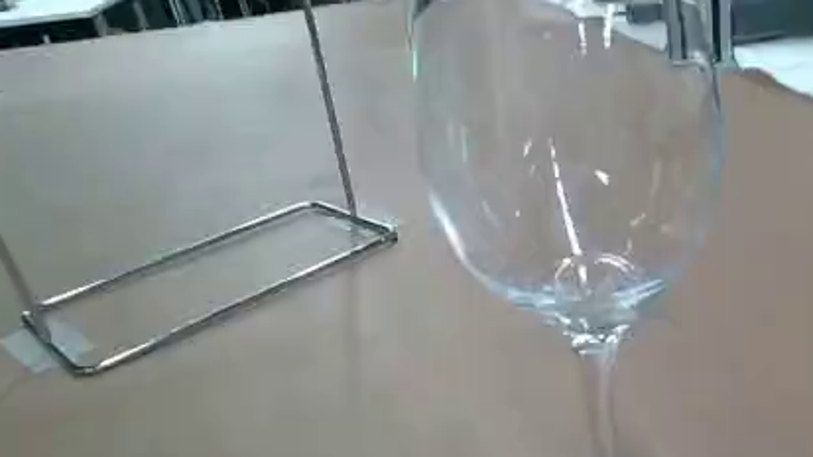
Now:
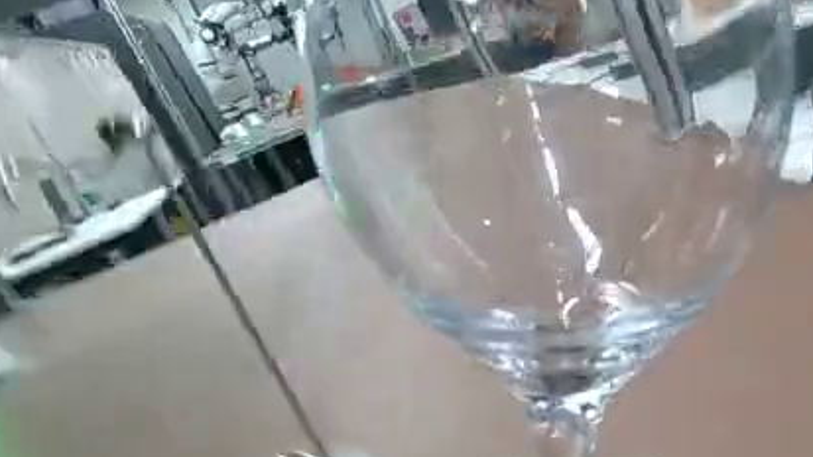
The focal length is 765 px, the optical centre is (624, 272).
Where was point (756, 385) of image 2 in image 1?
[762, 221]
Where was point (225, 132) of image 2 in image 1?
out of view
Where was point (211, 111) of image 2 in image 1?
out of view
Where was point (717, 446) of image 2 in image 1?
[725, 253]
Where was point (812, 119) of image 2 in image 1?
out of view
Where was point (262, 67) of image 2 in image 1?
out of view
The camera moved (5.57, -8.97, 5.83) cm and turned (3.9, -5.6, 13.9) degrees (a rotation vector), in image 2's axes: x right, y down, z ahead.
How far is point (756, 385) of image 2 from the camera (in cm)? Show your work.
In image 1: (762, 221)
Lens distortion: small
Corrected for the turn = (762, 221) rotated by (-3.9, 5.6, -13.9) degrees = (829, 231)
Disparity in y = 231 - 385 = -154 px
Pixels from centre = 231 - 272 = -41 px
Depth = (focal length · move down - pixels from centre · move ahead) / disparity = (765 · (-8.97) - (-41) · 5.83) / (-154) = (-6862.05 - (-239.03)) / (-154) = -6623.02 / (-154) = 43.0 cm
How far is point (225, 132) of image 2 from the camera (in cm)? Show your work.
In image 1: out of view, so can't triangulate
Depth ≈ 460.6 cm
